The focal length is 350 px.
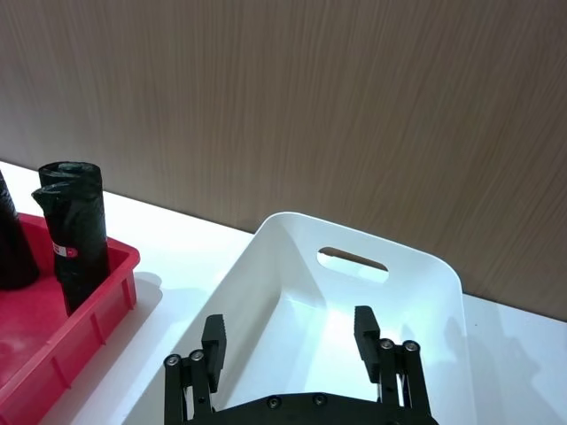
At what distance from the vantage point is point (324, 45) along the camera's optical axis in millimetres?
355

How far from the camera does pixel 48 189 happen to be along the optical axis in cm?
28.3

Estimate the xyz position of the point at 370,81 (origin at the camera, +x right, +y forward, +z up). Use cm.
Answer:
(9.2, 36.1, 13.7)

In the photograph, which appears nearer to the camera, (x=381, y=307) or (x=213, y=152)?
(x=381, y=307)

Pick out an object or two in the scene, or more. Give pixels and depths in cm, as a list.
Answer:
- white box (292, 266): 40.6 cm
- red bin (80, 310): 29.6 cm

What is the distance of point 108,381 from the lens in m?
0.321

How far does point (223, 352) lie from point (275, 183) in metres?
0.330

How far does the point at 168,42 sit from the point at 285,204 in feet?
0.798

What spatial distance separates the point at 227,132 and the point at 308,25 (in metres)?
0.159

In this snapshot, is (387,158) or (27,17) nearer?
(387,158)

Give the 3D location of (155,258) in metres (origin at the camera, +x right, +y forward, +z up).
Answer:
(-0.166, 0.457, -0.060)

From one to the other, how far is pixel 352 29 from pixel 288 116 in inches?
4.45

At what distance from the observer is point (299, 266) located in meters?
0.404

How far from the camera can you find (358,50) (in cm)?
34.9

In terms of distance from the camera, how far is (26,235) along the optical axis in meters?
0.379

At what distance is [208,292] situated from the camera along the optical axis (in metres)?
0.421

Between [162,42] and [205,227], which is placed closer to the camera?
[162,42]

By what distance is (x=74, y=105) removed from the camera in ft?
1.585
